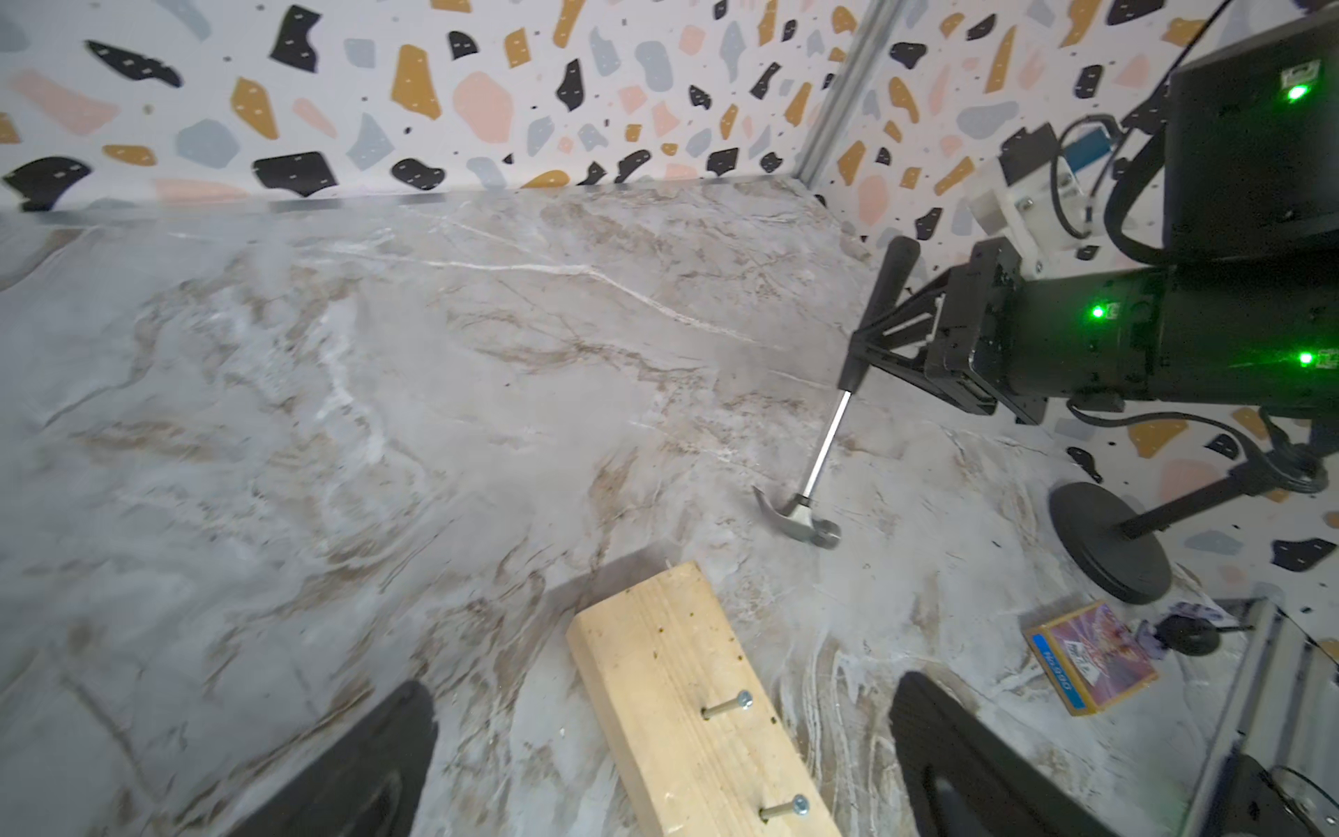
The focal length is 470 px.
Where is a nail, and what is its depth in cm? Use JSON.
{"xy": [741, 702], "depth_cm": 24.2}
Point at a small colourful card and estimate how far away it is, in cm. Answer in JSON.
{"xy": [1095, 660], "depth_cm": 35.8}
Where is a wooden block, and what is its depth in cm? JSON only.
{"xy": [657, 652], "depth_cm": 25.1}
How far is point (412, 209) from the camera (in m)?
0.437
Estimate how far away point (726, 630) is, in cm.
26.8
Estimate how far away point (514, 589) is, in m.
0.285
